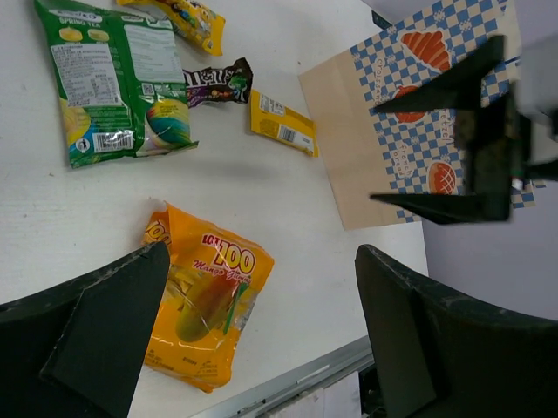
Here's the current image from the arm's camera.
Query: Check which of the surface at (518, 130) and the surface at (78, 100) is farther from the camera.
Result: The surface at (78, 100) is further away.
Query: Depth to the surface at (511, 137), please. (Unit: centimetres)
Result: Close to 24.1 cm.
Query: What's the distance to the surface at (94, 340) from the camera position? (Unit: centimetres)
Result: Somewhere near 9.0 cm.
